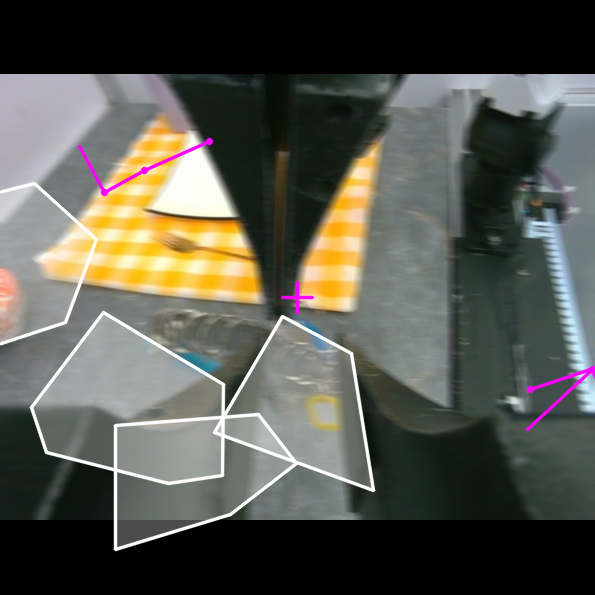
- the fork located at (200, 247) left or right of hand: left
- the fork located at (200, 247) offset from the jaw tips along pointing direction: 30cm
